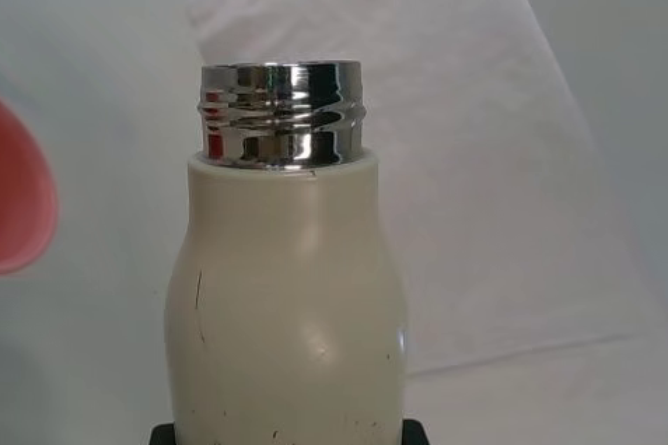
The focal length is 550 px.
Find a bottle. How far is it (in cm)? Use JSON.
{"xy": [284, 305], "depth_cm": 12.9}
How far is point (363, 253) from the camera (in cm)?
13.6
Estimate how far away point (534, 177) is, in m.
0.515
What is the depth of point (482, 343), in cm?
53.4
